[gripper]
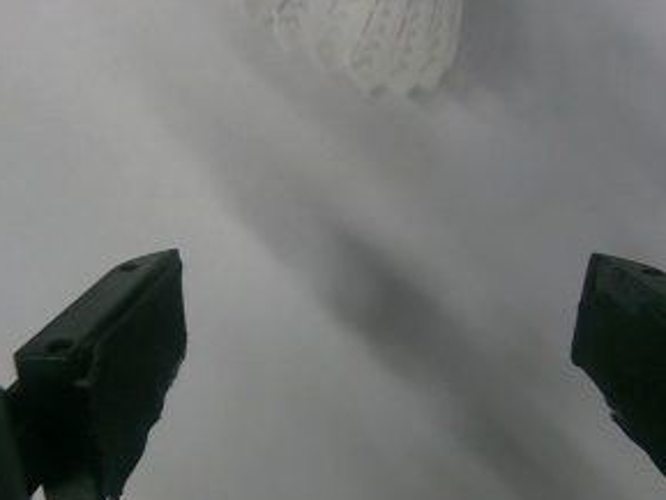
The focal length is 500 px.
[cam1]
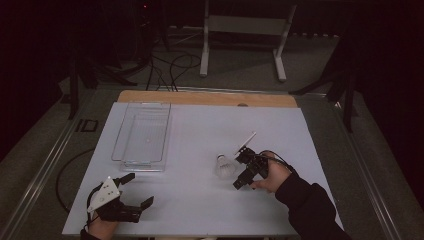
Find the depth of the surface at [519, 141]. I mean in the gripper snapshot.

13.1 cm

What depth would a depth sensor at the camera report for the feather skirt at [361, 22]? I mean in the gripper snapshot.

13.1 cm

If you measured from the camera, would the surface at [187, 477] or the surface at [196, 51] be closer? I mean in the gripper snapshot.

the surface at [196, 51]

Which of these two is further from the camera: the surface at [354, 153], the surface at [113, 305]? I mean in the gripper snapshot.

the surface at [354, 153]

